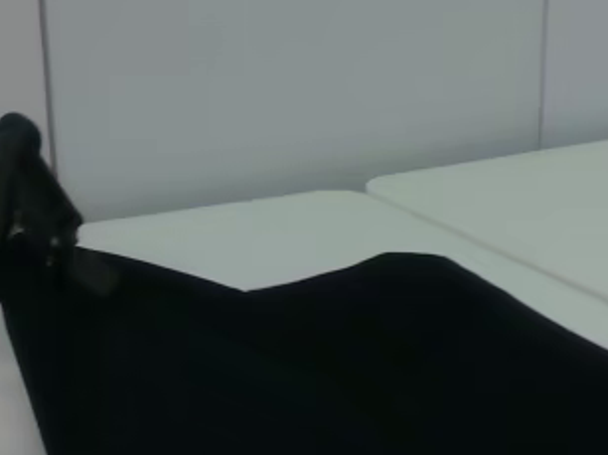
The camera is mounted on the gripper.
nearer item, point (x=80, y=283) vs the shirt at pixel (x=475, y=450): the shirt at pixel (x=475, y=450)
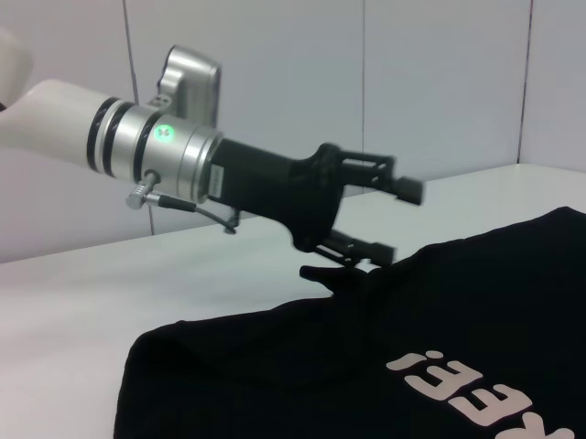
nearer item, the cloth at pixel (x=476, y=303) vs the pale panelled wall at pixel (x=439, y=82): the cloth
